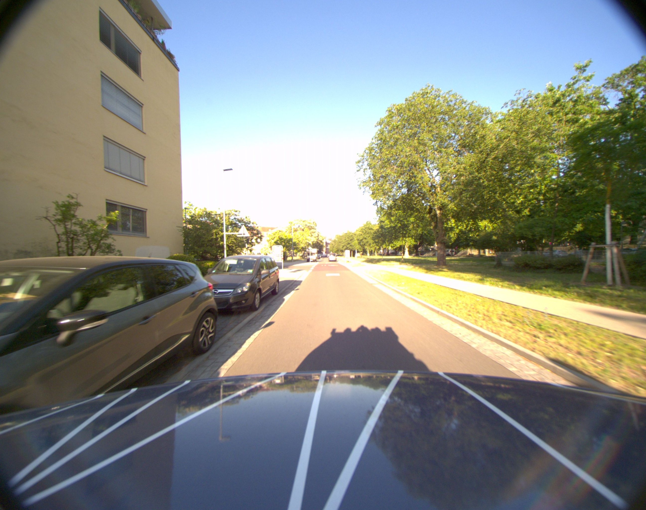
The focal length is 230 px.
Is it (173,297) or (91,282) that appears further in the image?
(173,297)

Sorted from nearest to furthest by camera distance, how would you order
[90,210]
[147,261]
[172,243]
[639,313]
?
[639,313]
[90,210]
[147,261]
[172,243]

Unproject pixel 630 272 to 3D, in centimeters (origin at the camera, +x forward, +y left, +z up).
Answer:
(737, -996, -47)

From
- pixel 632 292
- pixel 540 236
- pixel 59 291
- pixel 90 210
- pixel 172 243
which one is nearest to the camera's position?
pixel 59 291

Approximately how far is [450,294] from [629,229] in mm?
56361

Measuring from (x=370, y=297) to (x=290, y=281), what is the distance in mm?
6802

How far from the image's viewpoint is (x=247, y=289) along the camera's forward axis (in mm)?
6143

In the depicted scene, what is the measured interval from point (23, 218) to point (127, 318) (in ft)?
29.8

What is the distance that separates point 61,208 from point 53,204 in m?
0.80

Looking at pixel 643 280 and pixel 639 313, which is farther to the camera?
pixel 643 280

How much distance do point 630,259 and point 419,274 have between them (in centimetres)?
953

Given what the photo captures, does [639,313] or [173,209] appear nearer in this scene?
[639,313]

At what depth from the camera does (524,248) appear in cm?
2499

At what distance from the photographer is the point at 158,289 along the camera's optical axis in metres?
2.99

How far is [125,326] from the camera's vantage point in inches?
89.7

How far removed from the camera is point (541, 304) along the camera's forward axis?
21.2 ft

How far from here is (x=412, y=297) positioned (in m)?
8.60

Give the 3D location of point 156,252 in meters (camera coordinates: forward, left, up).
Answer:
(12.64, 9.35, 0.29)

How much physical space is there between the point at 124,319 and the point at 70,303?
0.62 metres

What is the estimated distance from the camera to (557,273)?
1086 cm

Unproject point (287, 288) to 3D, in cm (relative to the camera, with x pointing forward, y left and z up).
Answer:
(1192, 190, -161)

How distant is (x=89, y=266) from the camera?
9.17 metres

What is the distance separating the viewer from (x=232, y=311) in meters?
5.69
